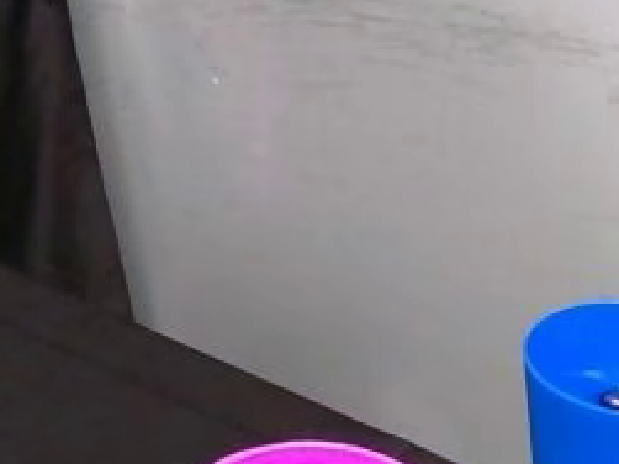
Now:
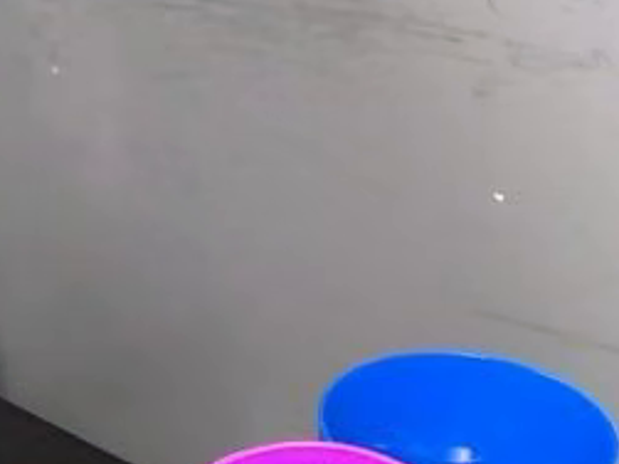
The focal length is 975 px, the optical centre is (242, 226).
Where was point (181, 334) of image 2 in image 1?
[323, 319]
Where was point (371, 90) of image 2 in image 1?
[513, 97]
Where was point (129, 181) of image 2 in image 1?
[281, 180]
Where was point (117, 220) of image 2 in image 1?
[267, 216]
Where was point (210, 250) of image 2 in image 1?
[355, 242]
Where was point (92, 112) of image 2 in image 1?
[250, 118]
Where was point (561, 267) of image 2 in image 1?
out of view
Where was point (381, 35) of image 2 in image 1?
[524, 49]
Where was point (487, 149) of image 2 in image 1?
out of view
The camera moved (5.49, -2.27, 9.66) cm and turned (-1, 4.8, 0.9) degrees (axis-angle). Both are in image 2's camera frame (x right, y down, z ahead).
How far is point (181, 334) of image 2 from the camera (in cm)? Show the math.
Match in image 1: (323, 319)
Lens distortion: small
Corrected for the turn = (323, 319) rotated by (1, -4.8, -0.9) degrees = (242, 301)
Shift in x = 242 - 181 = 61 px
Pixels from centre = 242 - 242 = 0 px
Depth = (focal length · move right - pixels from centre · move ahead) / shift = (975 · 5.49 - 0 · 9.66) / 61 = (5352.75 - 0) / 61 = 5352.75 / 61 = 87.8 cm
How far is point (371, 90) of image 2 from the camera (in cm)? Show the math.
Match in image 1: (513, 97)
Lens distortion: small
Corrected for the turn = (513, 97) rotated by (1, -4.8, -0.9) degrees = (425, 79)
Shift in x = 425 - 371 = 54 px
Pixels from centre = 425 - 242 = 183 px
Depth = (focal length · move right - pixels from centre · move ahead) / shift = (975 · 5.49 - 183 · 9.66) / 54 = (5352.75 - 1767.78) / 54 = 3584.97 / 54 = 66.4 cm
